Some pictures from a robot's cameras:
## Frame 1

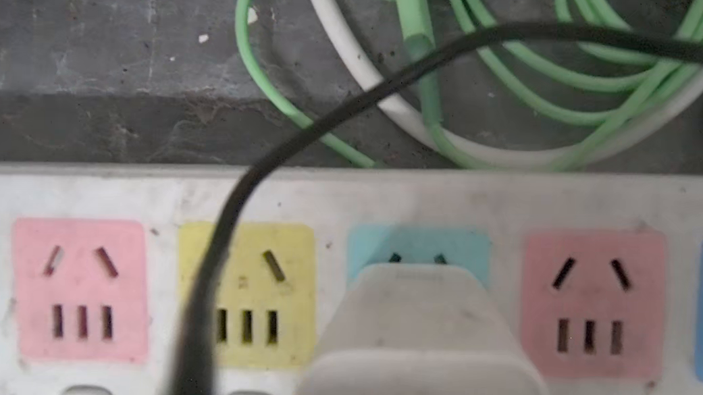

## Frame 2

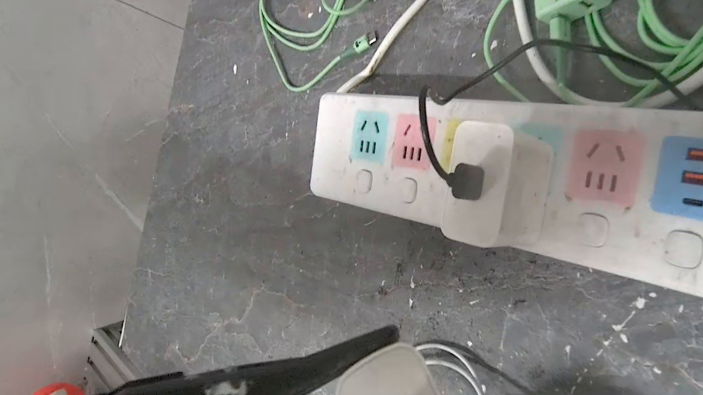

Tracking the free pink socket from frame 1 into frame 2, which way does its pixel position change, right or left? right
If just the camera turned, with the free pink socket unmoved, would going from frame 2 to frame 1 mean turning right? yes
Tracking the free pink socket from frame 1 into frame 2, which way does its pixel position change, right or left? right
